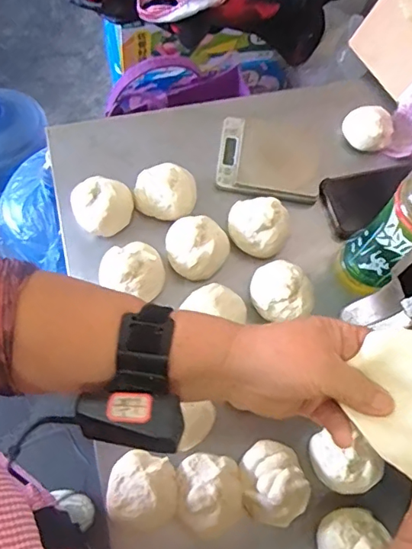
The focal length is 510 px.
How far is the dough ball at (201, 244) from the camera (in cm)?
58.4
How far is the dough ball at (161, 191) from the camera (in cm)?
60.7
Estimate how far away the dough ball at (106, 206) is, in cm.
60.3
